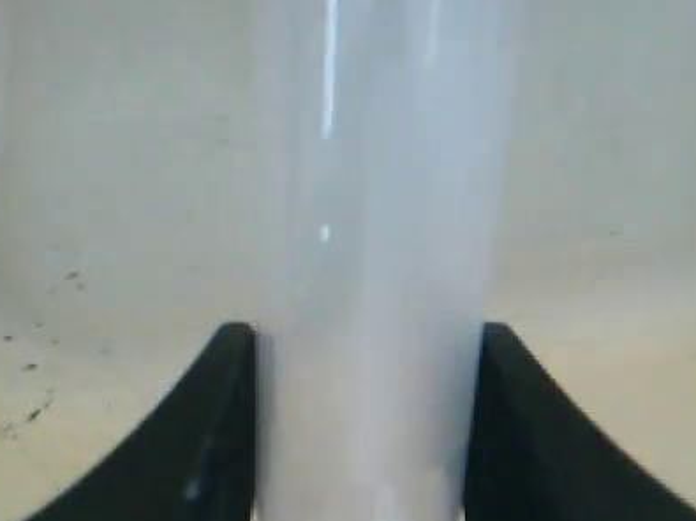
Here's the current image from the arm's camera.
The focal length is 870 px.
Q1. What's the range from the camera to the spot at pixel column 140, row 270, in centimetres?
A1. approx. 20 cm

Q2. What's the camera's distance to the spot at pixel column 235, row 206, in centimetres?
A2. approx. 20 cm

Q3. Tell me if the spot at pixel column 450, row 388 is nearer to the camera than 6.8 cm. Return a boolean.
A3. false

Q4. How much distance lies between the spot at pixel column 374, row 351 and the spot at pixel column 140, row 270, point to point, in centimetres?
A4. approx. 12 cm

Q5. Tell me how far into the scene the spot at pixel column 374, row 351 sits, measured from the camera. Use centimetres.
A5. approx. 10 cm

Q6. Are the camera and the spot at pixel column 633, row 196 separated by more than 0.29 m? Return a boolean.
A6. false

